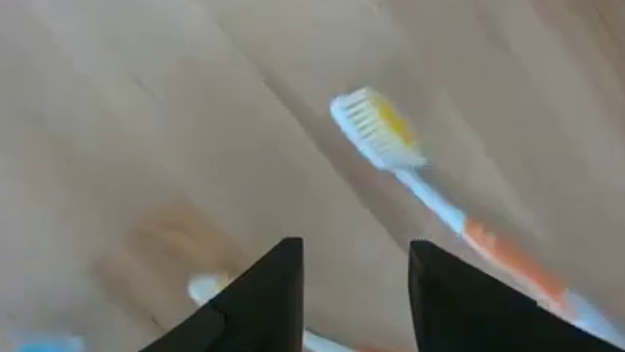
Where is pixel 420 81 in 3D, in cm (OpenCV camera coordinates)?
(3.7, -3.3, 18.1)

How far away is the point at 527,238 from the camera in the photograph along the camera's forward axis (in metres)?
0.201

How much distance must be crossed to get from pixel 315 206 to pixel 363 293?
38mm

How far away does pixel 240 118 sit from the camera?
0.173 metres

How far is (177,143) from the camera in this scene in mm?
171

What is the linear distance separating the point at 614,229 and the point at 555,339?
0.169 meters

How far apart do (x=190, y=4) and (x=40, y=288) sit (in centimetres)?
10.5

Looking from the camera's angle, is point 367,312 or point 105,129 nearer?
point 105,129

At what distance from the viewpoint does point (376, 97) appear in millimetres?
170

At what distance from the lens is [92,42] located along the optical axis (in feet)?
0.526

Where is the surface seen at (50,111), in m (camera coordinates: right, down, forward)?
(-0.082, -0.020, 0.162)

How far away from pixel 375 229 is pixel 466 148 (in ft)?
0.145

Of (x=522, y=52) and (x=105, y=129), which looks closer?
(x=105, y=129)

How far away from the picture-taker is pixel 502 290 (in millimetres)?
81

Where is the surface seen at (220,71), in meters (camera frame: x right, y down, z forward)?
(-0.030, -0.034, 0.169)

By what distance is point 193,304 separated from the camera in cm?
18.2

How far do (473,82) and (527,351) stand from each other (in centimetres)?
13.8

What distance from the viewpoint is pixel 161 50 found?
16.4 cm

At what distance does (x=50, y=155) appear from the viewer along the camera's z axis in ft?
0.539

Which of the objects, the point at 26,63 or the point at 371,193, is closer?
the point at 26,63

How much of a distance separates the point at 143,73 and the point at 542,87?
14.0cm
